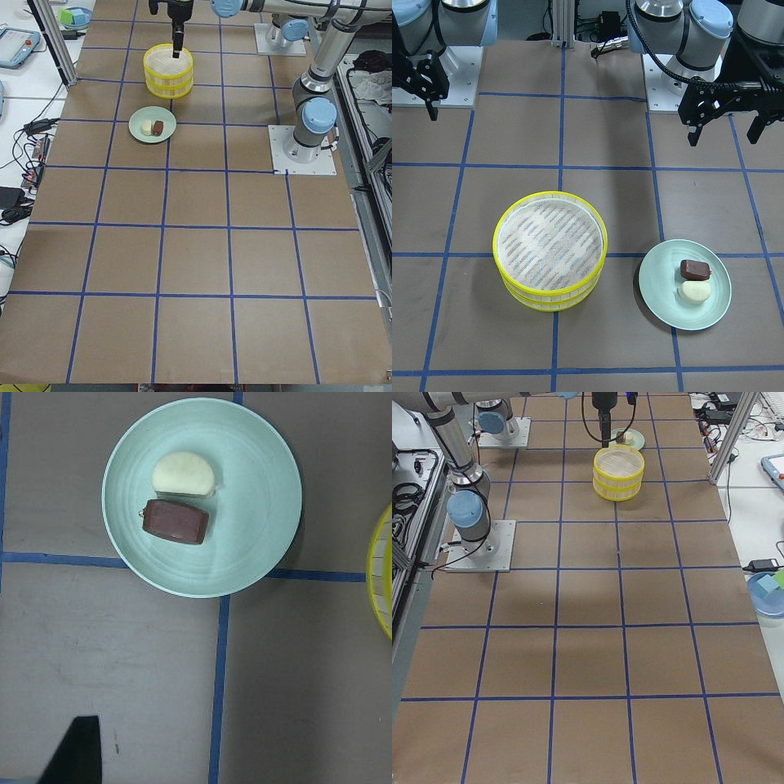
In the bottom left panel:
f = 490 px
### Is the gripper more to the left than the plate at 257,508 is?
Yes

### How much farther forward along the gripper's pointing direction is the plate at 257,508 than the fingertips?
0.359 meters.

